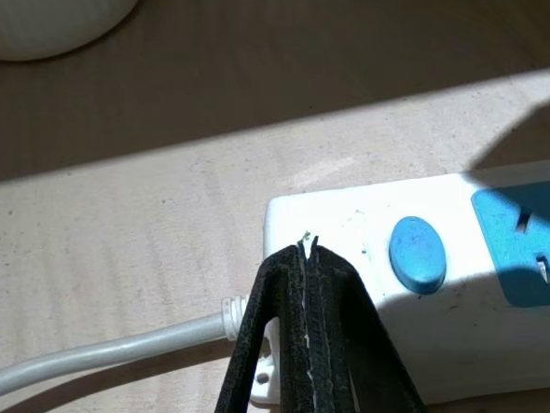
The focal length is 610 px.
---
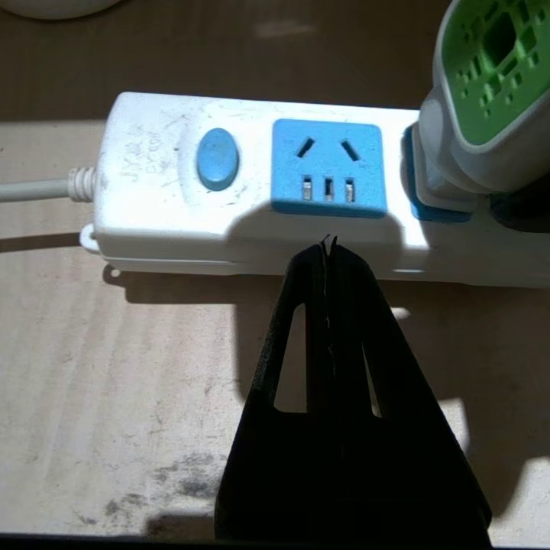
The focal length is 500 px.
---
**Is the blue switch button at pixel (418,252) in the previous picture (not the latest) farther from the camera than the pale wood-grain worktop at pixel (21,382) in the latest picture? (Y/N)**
N.

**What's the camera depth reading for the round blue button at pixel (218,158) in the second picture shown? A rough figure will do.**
5 inches.

